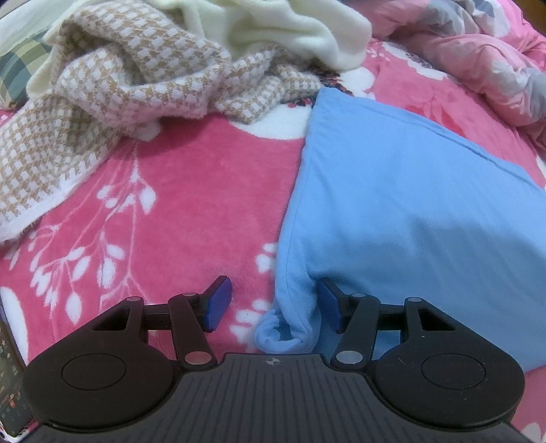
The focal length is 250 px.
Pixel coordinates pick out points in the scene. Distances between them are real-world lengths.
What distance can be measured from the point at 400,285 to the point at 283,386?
0.436 feet

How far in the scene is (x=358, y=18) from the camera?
23.1 cm

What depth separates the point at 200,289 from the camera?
0.15 m

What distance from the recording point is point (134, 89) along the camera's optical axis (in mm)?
142

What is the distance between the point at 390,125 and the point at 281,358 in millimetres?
265

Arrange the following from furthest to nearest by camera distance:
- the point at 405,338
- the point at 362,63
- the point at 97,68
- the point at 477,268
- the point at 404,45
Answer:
1. the point at 404,45
2. the point at 362,63
3. the point at 477,268
4. the point at 97,68
5. the point at 405,338

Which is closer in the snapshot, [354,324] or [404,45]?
[354,324]

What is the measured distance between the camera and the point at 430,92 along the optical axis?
32.5cm

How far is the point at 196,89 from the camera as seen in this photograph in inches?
6.57

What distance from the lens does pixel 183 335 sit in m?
0.07

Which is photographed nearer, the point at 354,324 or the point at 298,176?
the point at 354,324

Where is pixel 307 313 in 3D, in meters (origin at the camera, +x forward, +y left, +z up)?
(0.139, -0.019, -0.050)

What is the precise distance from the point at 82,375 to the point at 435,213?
0.25 metres

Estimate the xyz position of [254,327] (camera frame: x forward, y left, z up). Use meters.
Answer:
(0.139, 0.011, -0.059)

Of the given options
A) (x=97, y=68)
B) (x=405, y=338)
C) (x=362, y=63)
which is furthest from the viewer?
(x=362, y=63)

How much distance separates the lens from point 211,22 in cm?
16.7

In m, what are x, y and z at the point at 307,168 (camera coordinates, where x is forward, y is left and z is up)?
(0.198, -0.028, 0.045)

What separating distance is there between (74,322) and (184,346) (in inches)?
4.86

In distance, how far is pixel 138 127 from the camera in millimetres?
198

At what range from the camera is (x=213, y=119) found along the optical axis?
231 mm

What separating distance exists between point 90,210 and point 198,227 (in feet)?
0.32

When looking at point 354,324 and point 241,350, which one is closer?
point 354,324

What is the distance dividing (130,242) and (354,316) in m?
0.15
